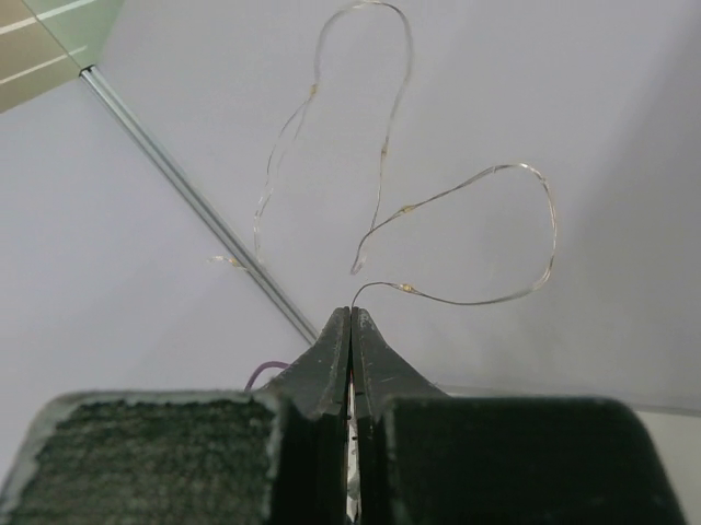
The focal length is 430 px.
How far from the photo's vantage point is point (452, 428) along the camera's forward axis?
0.03m

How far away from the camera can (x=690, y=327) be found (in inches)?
21.42

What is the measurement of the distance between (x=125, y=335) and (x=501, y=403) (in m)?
0.96

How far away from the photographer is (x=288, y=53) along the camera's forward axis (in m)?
0.60

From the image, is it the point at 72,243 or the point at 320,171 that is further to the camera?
the point at 72,243

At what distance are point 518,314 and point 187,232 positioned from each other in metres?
0.72

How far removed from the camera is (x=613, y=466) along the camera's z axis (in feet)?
0.10

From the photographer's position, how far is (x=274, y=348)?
1090mm

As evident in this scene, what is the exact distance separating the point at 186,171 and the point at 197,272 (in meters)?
0.23

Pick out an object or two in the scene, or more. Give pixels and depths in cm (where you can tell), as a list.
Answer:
- thin wire light string [483,175]
- metal post [197,201]: 98.3 cm

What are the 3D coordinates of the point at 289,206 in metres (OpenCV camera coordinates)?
(-0.117, -0.108, 0.830)

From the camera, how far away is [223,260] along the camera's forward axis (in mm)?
1021

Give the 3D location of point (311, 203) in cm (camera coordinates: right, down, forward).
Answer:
(-7.1, -10.7, 78.9)

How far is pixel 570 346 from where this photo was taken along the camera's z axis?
679 millimetres

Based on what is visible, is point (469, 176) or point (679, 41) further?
point (469, 176)

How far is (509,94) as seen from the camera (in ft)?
1.56

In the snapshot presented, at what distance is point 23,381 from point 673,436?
3.495 feet

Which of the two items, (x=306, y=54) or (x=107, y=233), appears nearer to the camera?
(x=306, y=54)
